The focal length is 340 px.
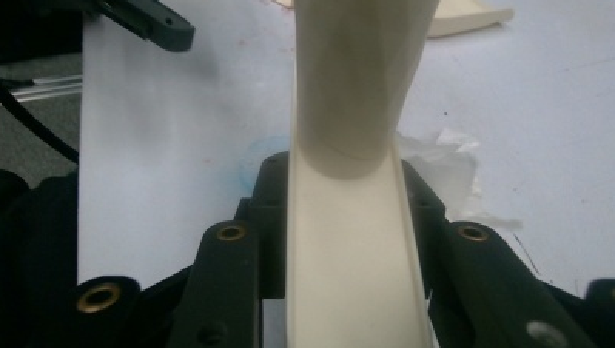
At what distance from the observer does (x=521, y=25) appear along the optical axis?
0.952 feet

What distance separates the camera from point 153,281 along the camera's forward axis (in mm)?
150

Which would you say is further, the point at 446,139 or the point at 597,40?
the point at 597,40

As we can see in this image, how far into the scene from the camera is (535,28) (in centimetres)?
28.9

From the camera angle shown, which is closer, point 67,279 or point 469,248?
point 469,248

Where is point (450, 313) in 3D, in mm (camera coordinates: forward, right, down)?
(68, 29, 28)

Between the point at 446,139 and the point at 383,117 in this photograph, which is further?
the point at 446,139

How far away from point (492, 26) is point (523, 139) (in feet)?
0.420

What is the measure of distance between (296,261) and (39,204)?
9.35 inches

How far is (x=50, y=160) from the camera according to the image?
938mm

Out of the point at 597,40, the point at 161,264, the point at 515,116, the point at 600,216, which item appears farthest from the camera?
the point at 597,40

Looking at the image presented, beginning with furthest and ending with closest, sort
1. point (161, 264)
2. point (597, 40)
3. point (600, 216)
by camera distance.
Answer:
point (597, 40), point (600, 216), point (161, 264)

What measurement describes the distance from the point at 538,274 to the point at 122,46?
29.3 centimetres

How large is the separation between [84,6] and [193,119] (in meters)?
0.076

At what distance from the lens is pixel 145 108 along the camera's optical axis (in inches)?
8.17

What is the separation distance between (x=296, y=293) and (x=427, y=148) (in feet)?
0.519

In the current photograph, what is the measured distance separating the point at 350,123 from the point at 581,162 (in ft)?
0.676

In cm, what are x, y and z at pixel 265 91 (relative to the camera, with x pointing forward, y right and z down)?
(22.2, -2.8, -5.5)

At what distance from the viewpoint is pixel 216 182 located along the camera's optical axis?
0.593ft

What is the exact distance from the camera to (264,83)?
0.227 m

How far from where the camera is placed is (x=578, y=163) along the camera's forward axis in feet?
0.673

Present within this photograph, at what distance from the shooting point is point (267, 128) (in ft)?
0.670

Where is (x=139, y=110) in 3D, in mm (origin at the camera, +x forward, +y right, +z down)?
(206, -104, -40)
